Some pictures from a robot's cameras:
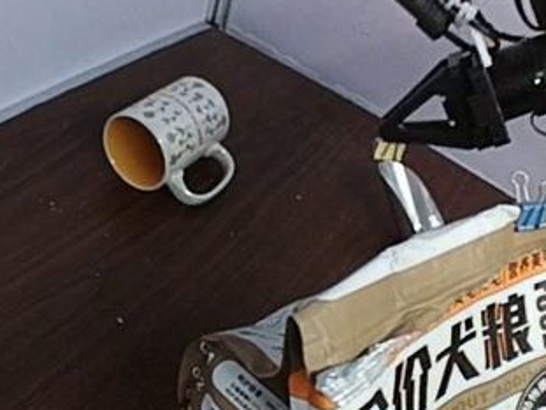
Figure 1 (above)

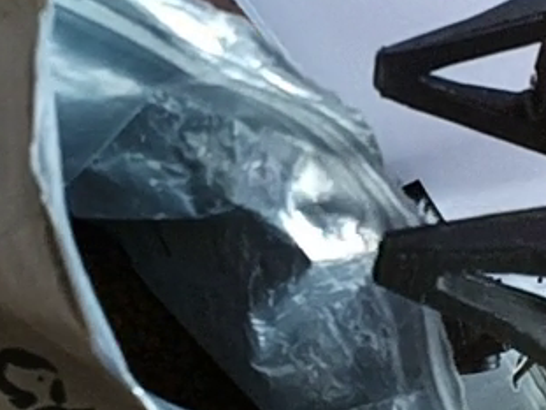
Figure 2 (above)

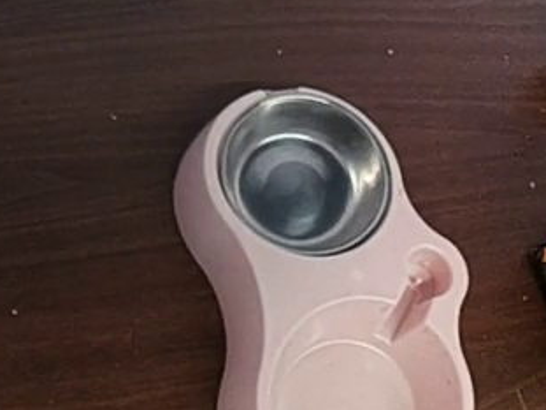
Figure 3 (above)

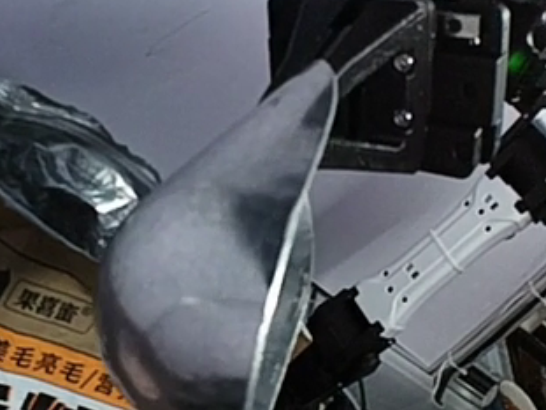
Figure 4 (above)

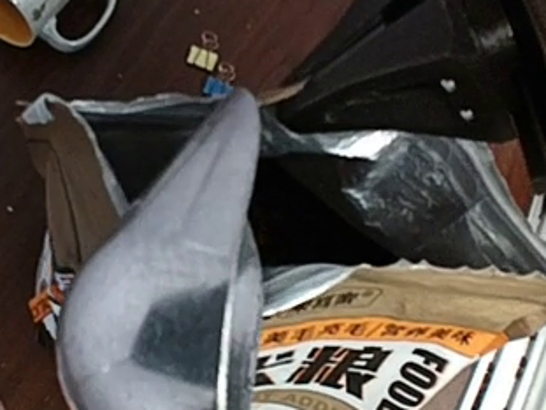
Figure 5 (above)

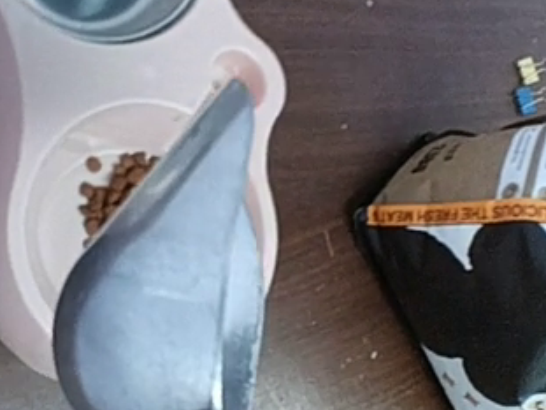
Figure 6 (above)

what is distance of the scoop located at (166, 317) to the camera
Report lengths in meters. around 0.094 meters
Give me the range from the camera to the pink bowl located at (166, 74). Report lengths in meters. around 0.281 meters
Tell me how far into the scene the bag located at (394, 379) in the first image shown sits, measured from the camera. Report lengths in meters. around 0.273 meters
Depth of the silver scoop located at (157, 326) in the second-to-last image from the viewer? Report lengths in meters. around 0.103 meters
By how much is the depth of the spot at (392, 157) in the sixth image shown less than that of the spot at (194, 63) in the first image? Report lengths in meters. 0.396 meters
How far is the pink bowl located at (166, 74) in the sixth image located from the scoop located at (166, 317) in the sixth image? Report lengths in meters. around 0.206 meters
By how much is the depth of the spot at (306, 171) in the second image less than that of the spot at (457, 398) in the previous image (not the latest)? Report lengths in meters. 0.317 meters
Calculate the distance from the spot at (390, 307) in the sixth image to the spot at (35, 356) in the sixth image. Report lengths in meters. around 0.254 meters
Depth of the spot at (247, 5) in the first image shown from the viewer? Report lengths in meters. around 0.949 meters
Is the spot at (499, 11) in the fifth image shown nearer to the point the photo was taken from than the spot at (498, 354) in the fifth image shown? yep
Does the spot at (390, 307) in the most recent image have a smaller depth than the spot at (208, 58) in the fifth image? yep
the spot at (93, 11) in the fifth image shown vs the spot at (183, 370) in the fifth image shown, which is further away the spot at (93, 11) in the fifth image shown
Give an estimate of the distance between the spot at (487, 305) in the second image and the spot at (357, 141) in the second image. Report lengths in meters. around 0.056 meters
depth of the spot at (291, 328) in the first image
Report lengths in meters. around 0.209 meters
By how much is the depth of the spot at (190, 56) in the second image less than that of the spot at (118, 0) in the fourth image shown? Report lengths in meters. 0.606 meters
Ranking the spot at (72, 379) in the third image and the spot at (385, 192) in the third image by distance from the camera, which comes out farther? the spot at (385, 192) in the third image
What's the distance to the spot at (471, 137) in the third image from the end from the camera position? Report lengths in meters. around 0.218 meters
